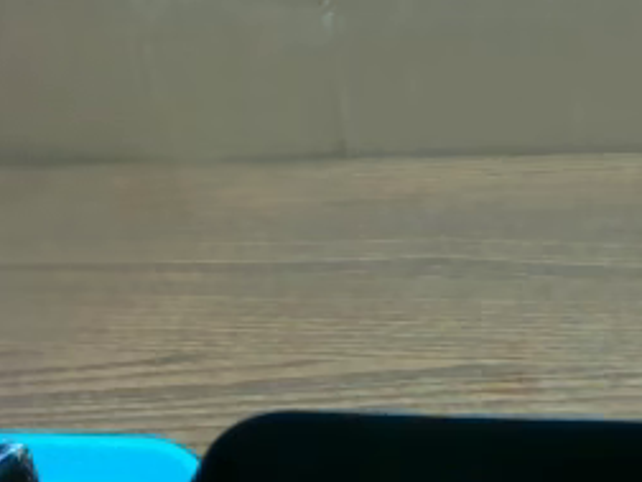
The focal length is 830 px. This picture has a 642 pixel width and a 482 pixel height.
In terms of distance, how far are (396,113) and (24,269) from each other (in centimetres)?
28.6

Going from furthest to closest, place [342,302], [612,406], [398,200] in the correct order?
[398,200] > [342,302] > [612,406]

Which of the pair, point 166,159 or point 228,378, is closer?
point 228,378

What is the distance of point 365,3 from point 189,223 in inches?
8.03

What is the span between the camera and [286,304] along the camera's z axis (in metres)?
0.493

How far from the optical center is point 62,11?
2.192 feet

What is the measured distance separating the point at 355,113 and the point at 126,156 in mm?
208

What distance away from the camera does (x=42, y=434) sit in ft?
1.315

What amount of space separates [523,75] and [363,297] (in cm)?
22.8

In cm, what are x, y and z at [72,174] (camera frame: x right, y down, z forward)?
(-20.3, -5.7, 72.0)

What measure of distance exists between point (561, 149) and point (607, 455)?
0.359 metres

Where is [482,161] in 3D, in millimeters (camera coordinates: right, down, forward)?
(126, -61, 630)

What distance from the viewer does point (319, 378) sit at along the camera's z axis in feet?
1.402

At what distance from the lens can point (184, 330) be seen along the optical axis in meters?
0.488

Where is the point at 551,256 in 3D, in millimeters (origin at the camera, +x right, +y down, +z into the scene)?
(143, 9, 498)

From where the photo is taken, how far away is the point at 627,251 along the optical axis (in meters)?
0.488

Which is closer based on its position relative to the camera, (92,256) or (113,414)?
(113,414)

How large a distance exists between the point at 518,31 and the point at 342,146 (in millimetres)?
169

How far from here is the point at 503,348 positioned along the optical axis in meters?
0.426

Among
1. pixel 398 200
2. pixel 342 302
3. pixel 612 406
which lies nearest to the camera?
pixel 612 406

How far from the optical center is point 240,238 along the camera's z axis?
0.578 metres

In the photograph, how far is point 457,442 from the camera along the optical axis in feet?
1.056

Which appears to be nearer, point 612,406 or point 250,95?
point 612,406
